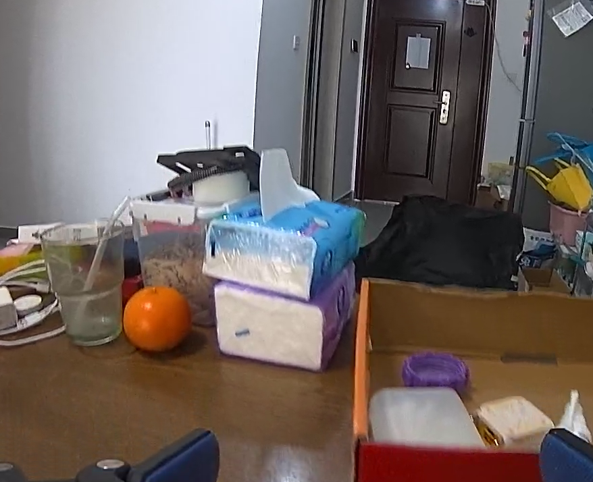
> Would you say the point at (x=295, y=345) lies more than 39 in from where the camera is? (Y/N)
N.
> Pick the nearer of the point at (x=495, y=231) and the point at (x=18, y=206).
point at (x=495, y=231)
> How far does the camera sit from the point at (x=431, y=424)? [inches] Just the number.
11.0
